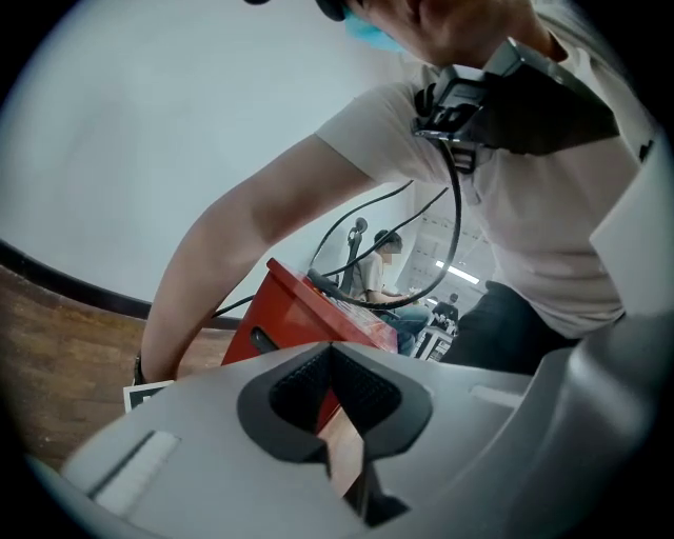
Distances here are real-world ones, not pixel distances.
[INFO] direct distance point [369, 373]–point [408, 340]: 1119 millimeters
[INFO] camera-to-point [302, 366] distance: 75 millimeters
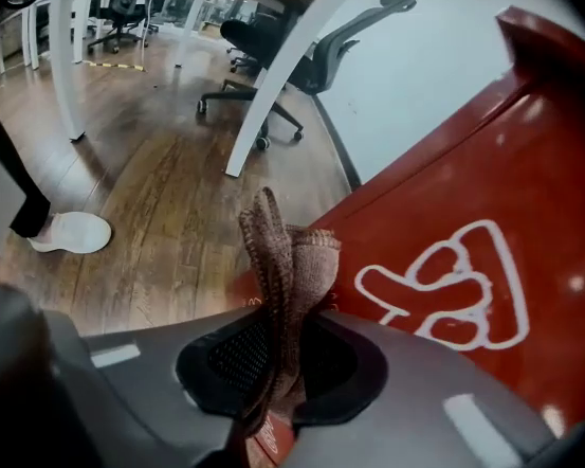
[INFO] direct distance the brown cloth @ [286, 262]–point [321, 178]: 816 millimeters
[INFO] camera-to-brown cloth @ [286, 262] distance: 95 millimeters
